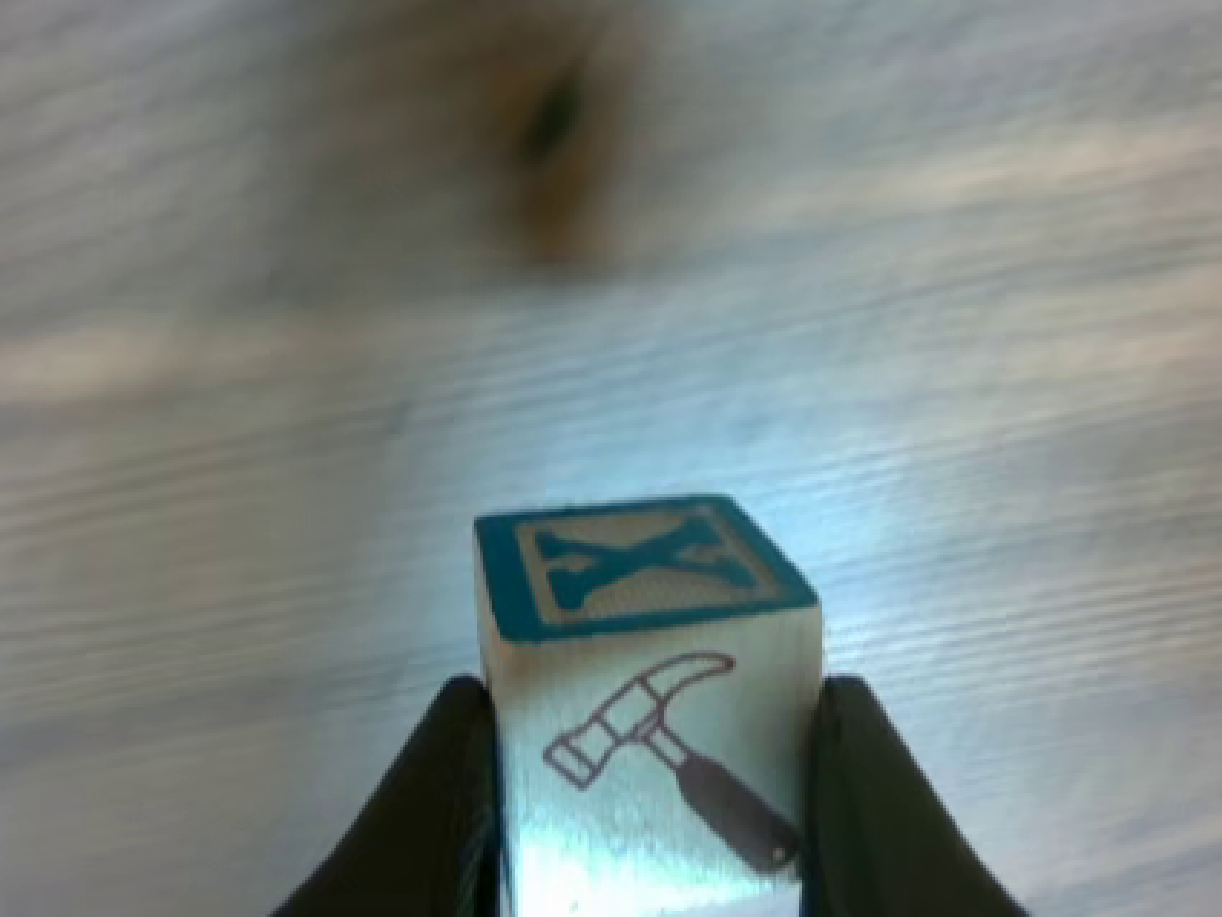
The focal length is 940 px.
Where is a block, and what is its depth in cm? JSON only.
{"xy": [648, 605], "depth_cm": 8.8}
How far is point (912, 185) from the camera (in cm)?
14.0
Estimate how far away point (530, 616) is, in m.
0.09
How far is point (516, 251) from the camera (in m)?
0.14
